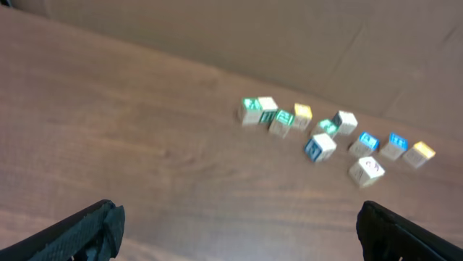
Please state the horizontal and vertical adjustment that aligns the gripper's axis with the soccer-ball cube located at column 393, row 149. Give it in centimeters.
28.4 centimeters right; 13.8 centimeters down
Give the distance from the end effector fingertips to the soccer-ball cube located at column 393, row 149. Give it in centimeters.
~42.7 centimeters
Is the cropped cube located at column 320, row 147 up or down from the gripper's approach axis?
down
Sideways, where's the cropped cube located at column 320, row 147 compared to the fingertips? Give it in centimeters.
13.4 centimeters right
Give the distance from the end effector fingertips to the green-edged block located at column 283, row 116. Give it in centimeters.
~31.1 centimeters
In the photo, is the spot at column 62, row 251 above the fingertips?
no
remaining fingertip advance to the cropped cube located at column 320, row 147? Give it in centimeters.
~23.9 centimeters
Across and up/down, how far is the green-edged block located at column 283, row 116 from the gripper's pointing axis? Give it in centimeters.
8.5 centimeters right; 7.6 centimeters down
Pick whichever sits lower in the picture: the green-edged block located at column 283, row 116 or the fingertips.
the fingertips
